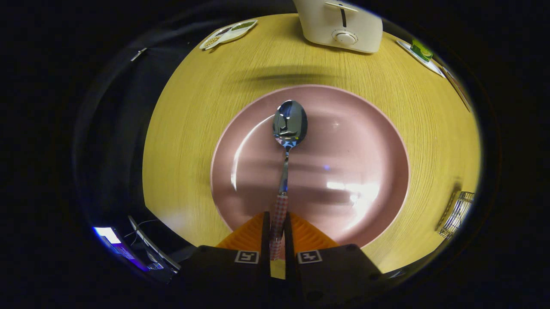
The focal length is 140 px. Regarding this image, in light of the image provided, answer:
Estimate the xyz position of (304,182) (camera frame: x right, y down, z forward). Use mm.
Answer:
(28, 28, 152)

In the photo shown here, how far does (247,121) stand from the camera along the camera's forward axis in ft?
0.500

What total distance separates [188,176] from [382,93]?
341 millimetres

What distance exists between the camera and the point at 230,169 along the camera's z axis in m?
0.166

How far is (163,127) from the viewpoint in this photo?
25.2 centimetres

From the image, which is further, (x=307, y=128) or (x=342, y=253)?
(x=307, y=128)

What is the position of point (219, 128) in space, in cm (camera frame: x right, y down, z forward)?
(-8.9, -5.5, 19.6)

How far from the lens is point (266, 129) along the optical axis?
0.521 ft

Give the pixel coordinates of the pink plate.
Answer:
(240, 171)

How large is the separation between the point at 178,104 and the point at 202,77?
0.288 ft

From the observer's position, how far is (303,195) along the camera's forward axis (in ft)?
0.498

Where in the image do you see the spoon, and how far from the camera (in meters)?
[288, 128], 0.139 meters

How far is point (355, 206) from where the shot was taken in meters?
0.135

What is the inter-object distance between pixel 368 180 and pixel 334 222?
2.64 inches

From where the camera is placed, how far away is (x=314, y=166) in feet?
0.490

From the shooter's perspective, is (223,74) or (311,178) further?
(223,74)

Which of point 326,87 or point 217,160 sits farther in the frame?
point 217,160

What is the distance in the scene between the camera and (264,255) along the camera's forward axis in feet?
0.225

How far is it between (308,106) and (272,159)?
0.262 ft
